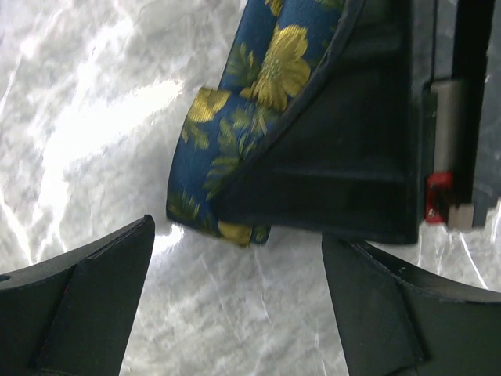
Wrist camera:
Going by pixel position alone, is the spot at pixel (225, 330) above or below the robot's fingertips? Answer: Below.
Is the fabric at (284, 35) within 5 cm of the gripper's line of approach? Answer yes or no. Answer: No.
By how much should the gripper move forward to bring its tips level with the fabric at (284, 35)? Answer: About 6.2 cm.
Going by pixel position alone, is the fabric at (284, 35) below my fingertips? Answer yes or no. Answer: No.
